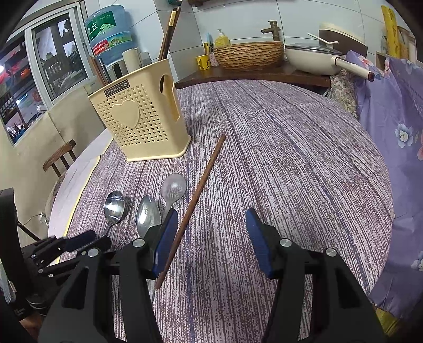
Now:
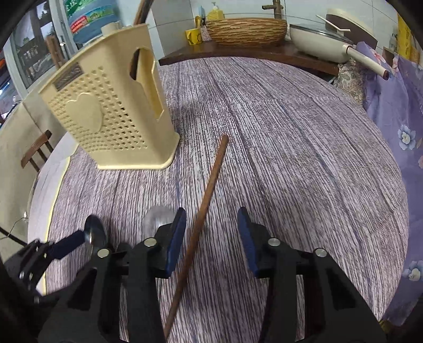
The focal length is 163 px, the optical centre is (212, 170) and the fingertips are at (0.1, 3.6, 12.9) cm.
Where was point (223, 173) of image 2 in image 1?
[220, 157]
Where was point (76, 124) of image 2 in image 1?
[117, 123]
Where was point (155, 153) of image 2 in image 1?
[173, 145]
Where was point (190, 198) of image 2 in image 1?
[196, 171]
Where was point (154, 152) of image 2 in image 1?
[173, 144]
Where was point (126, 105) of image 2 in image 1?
[156, 109]
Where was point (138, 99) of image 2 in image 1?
[164, 106]
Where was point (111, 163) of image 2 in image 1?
[139, 155]
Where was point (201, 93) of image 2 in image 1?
[208, 109]
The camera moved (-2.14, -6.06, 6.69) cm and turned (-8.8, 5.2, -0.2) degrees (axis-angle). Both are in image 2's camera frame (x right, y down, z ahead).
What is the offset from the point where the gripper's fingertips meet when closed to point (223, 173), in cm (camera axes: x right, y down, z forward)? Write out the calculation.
Match in image 1: (220, 157)
Lens distortion: small
With the camera's turn undone = (220, 157) rotated by (8.8, -5.2, 0.2) degrees = (205, 131)
Shift in y = 131 - 173 = -42 px
Pixels from centre = 131 - 170 = -39 px
Depth = (focal length × move down - pixels from centre × move ahead) / shift = (163 × (-6.06) - (-39) × 6.69) / (-42) = (-987.78 - (-260.91)) / (-42) = -726.87 / (-42) = 17.3 cm
Right of the camera = (x - centre x) × depth / focal length = (223 - 212) × 17.3 / 163 = 1.2 cm
Down from the camera = (y - centre y) × depth / focal length = (173 - 170) × 17.3 / 163 = 0.3 cm
Offset = (right, down, depth) - fingertips = (1.2, 0.3, 17.3) - (0.1, 3.6, 12.9) = (1.1, -3.3, 4.4) cm
Between the fingers? no
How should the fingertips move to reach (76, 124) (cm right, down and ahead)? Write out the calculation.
Match in image 1: (117, 123)
Lens distortion: noticeable, but triangulation still works here
With the camera's turn undone = (117, 123) rotated by (8.8, -5.2, 0.2) degrees = (89, 90)
Shift in y = 90 - 124 = -34 px
Pixels from centre = 90 - 170 = -80 px
Depth = (focal length × move down - pixels from centre × move ahead) / shift = (163 × (-6.06) - (-80) × 6.69) / (-34) = (-987.78 - (-535.2)) / (-34) = -452.58 / (-34) = 13.3 cm
Right of the camera ≈ -15.6 cm
Down from the camera ≈ -5.2 cm
Offset = (right, down, depth) - fingertips = (-15.6, -5.2, 13.3) - (0.1, 3.6, 12.9) = (-15.7, -8.8, 0.4) cm
Between the fingers? no
